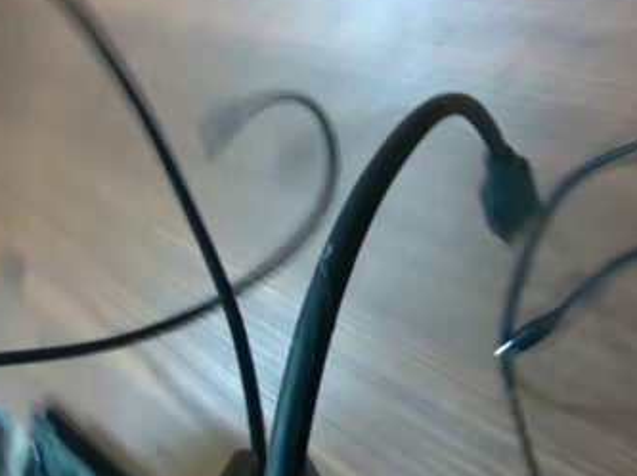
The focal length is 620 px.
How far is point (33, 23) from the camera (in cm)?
52.4
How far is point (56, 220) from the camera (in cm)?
53.5
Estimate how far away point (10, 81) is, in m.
0.558
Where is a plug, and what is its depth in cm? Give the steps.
Pixel: (511, 194)
Opposite edges: (498, 157), (520, 234)
Size in pixels = sqrt((520 - 498)**2 + (234 - 157)**2) = 80 px
Physical size ~ 3.7 cm
Distance from the camera = focal length * physical size / size in pixels = 620 * 3.7 / 80 = 28.7 cm
